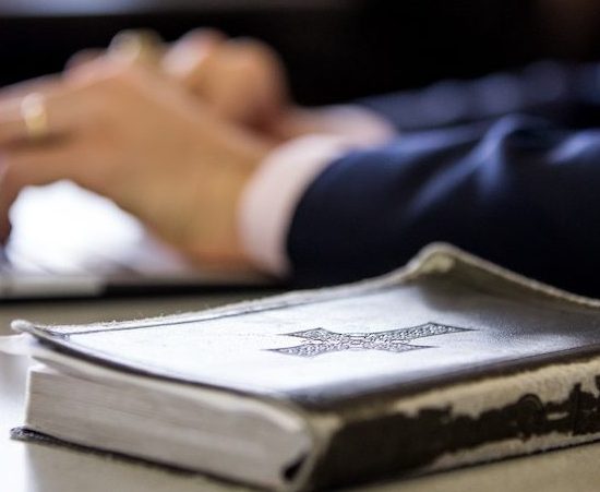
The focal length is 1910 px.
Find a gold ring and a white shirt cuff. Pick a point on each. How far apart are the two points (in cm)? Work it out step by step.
Gold ring: at (35, 116), depth: about 79.5 cm
White shirt cuff: at (296, 178), depth: about 76.1 cm
Gap in the image plane: about 11.2 cm
Depth gap = 79.5 - 76.1 = 3.4 cm
Distance = sqrt(gap in the image plane^2 + depth gap^2) = sqrt(11.2^2 + 3.4^2) = 11.7 cm
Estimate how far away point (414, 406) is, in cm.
49.5
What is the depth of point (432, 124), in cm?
104.8
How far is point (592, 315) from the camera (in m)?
0.565
